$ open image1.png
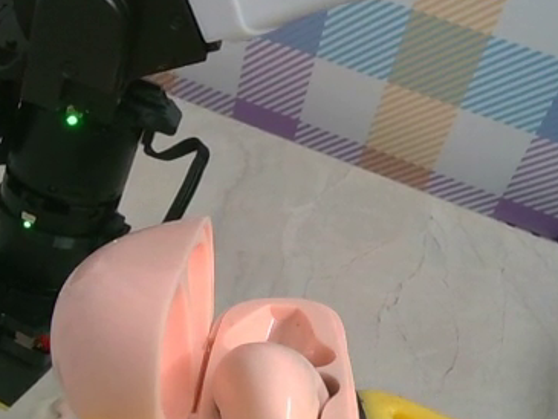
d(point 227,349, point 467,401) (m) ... 0.419
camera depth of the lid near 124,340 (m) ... 0.061
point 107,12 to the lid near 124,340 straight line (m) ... 0.172
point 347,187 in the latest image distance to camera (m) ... 0.645
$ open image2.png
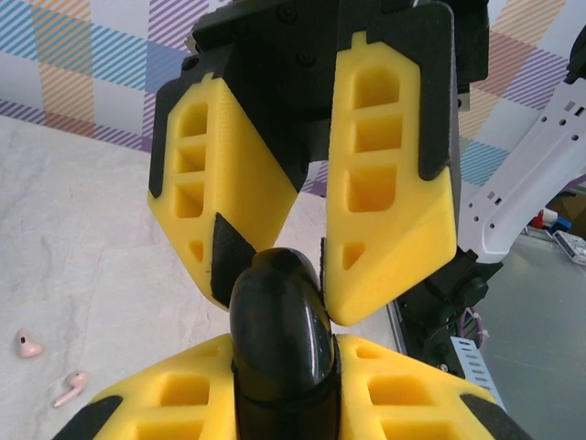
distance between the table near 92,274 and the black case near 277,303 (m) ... 0.416
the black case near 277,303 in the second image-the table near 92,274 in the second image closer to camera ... black case
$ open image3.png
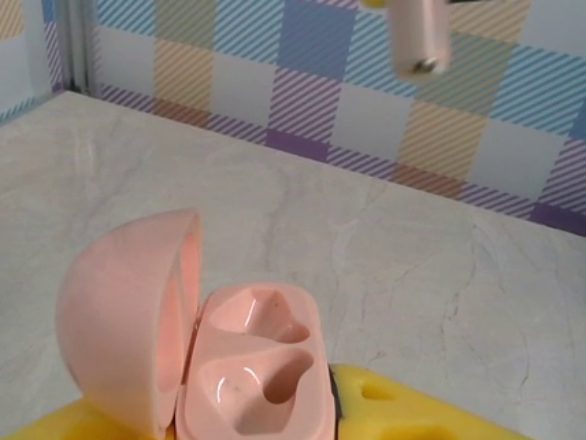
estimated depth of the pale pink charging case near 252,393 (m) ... 0.073
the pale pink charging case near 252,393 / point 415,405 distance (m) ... 0.022
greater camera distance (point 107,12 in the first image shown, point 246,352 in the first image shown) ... point 107,12 in the first image shown
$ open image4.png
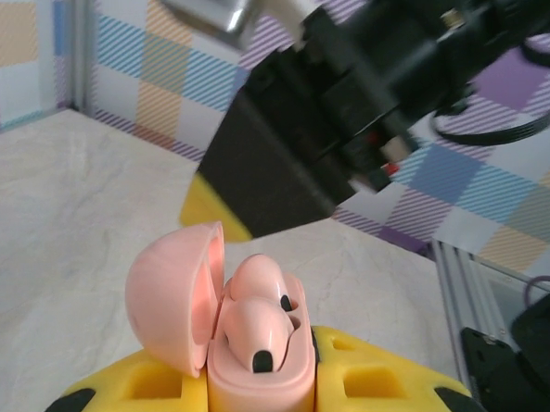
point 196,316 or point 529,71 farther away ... point 529,71
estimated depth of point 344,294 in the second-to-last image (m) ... 0.470
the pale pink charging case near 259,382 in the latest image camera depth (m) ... 0.058
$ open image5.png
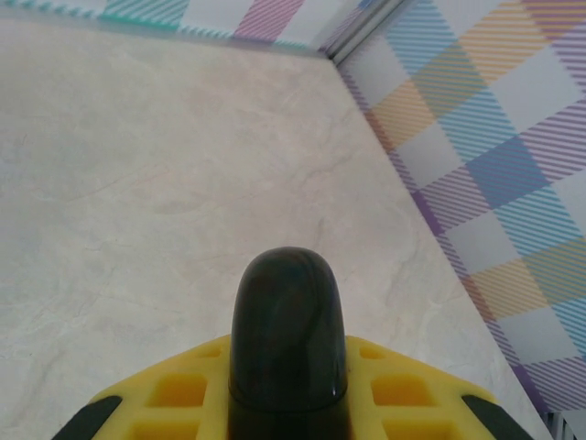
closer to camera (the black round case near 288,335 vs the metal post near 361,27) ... black round case
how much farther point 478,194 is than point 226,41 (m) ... 0.140
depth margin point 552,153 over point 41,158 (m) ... 0.271
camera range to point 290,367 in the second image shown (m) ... 0.064
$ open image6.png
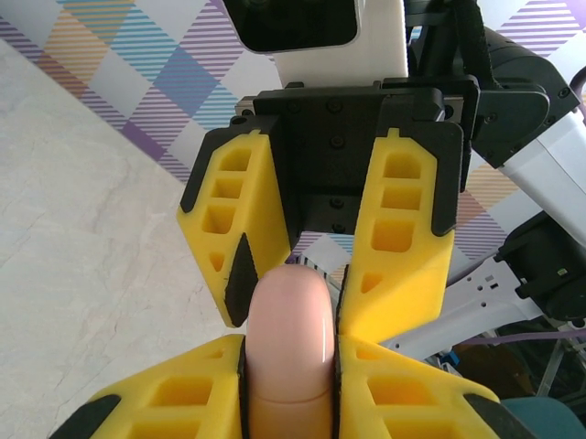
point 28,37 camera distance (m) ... 0.619
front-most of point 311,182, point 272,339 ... point 272,339
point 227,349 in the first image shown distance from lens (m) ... 0.085
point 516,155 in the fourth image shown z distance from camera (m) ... 0.586
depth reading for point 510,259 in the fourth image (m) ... 0.671
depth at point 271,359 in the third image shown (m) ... 0.077
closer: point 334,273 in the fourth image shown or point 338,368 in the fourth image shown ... point 338,368 in the fourth image shown
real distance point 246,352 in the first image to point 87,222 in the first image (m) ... 0.233
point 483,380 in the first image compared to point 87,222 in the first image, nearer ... point 87,222 in the first image
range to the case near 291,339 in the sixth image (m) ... 0.073
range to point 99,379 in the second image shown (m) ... 0.333
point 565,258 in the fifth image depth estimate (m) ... 0.543
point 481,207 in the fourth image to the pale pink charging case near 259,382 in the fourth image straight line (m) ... 0.683
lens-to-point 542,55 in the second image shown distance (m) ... 0.598
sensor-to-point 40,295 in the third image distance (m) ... 0.415
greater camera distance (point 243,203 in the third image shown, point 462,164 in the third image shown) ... point 462,164 in the third image shown
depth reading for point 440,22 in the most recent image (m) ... 0.184
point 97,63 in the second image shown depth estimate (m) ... 0.608
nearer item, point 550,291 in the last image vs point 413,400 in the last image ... point 413,400 in the last image
